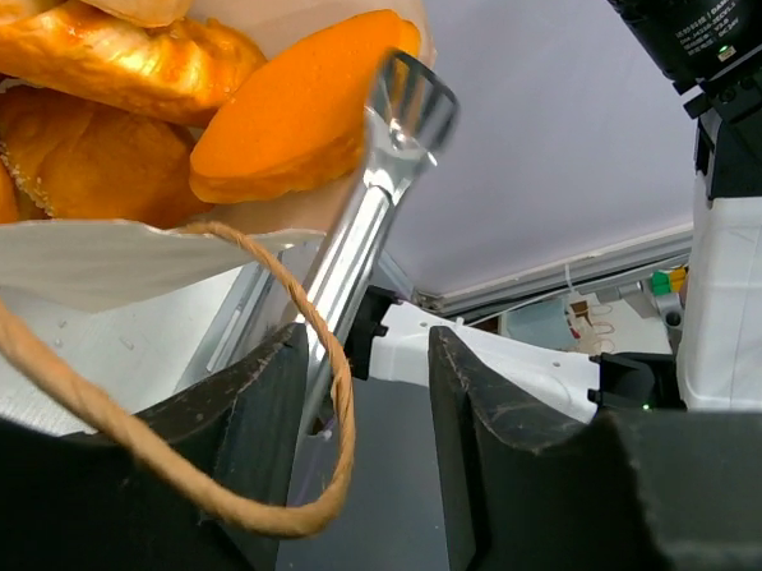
[request] For alignment with the croissant at (174,73), is a left correction of the hand required? Return a boolean.
[reply] true
[request] How far in the gripper's pointing direction does the bun at (89,160) lie beyond the fingertips?
[reply] approximately 0.130 m
[request] Left or right of the claw is the bun at (89,160)?
[reply] left
[request] What's the horizontal offset of the orange pastry at (287,134) from the tool tip in this view?
[reply] left 0.042 m
